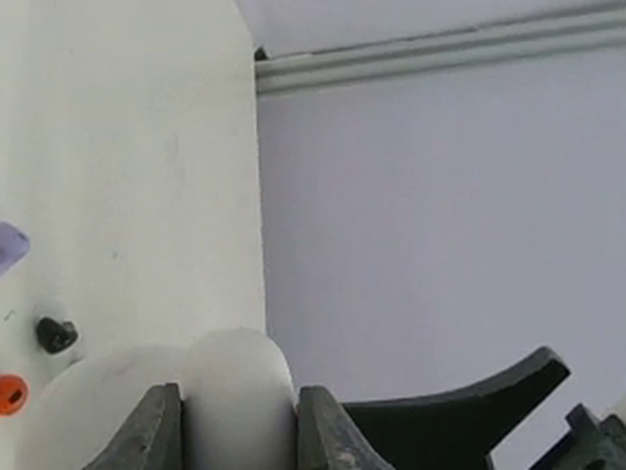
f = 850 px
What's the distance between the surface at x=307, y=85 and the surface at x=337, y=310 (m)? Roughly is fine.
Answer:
0.25 m
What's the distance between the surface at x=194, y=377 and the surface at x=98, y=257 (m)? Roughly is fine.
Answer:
0.31 m
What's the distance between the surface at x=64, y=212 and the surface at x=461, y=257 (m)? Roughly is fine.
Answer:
0.56 m
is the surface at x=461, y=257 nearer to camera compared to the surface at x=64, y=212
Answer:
no
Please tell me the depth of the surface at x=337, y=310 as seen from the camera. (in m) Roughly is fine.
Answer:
0.89 m
